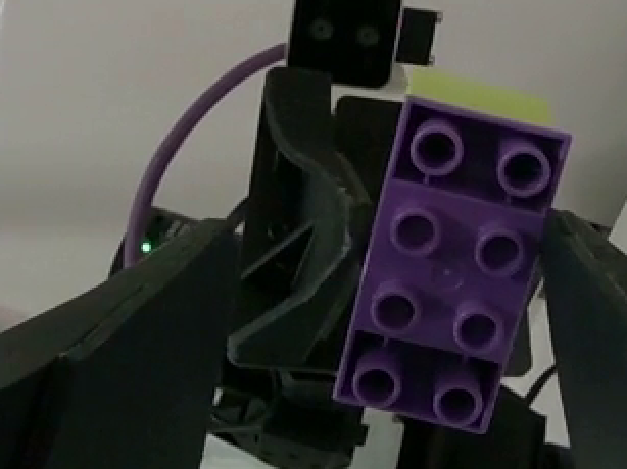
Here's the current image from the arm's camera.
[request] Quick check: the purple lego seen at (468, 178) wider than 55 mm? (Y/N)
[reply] N
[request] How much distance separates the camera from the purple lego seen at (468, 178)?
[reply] approximately 15.2 cm
